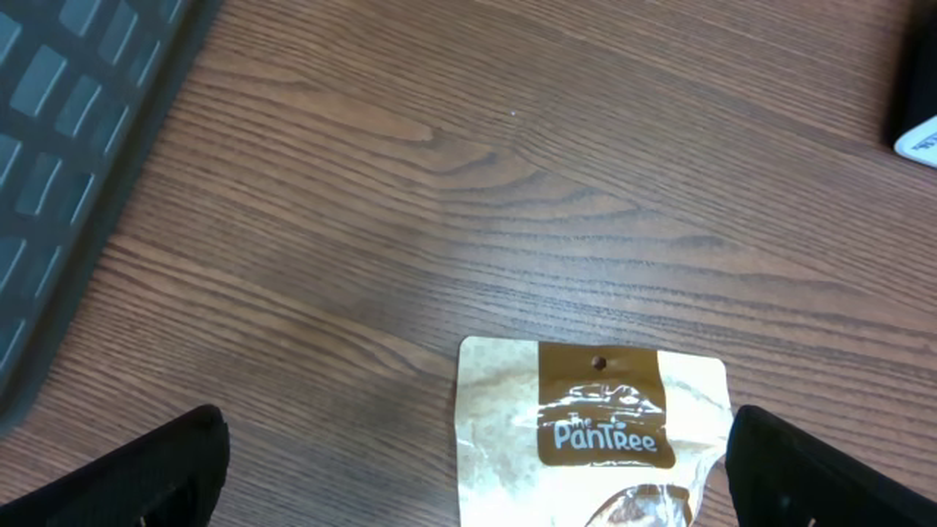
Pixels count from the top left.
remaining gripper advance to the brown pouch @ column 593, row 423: 11.4 cm
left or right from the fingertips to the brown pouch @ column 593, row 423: Right
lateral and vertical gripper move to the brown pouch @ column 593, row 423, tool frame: 6.5 cm right; 11.0 cm down
